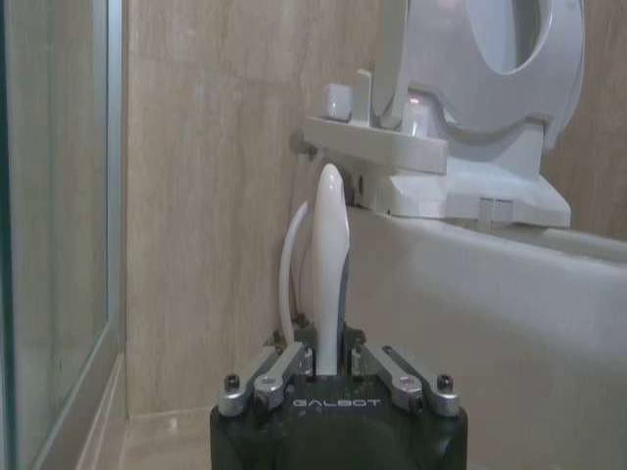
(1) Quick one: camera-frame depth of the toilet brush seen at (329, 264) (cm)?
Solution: 17 cm
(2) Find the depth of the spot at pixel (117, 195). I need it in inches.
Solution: 26 in
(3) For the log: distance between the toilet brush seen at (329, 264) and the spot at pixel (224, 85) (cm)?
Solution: 64 cm
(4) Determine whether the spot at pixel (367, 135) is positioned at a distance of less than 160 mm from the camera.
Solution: no
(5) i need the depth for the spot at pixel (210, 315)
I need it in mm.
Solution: 755 mm
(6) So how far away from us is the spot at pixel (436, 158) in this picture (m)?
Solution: 0.30 m
